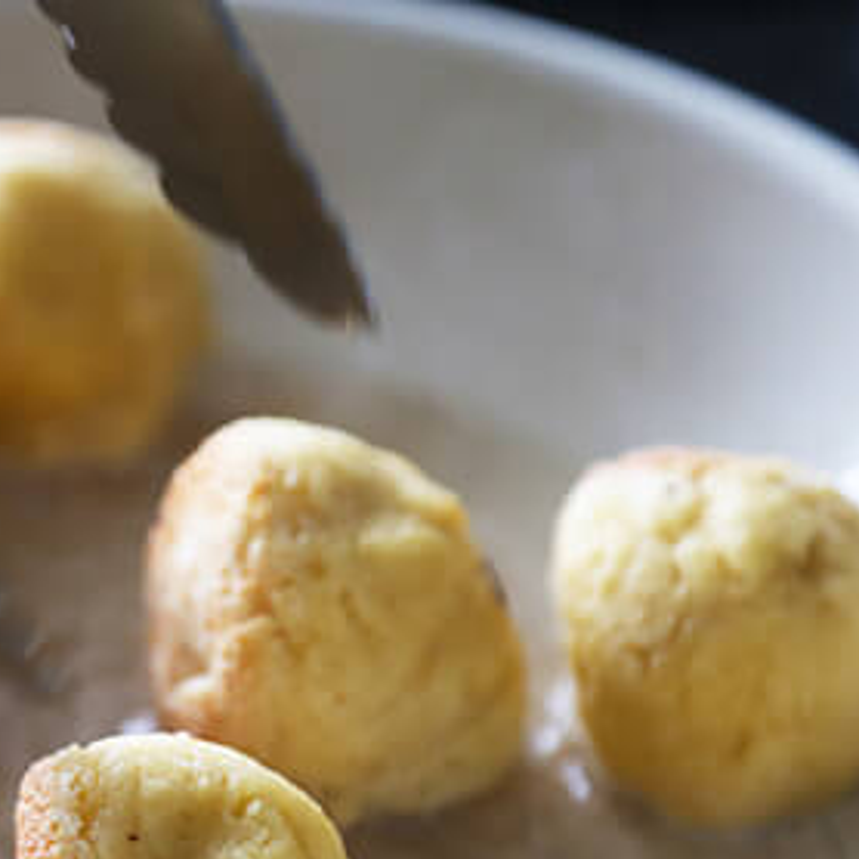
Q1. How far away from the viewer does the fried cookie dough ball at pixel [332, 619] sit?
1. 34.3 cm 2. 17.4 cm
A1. 1

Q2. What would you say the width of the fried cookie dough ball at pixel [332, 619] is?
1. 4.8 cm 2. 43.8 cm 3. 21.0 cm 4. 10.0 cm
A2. 1

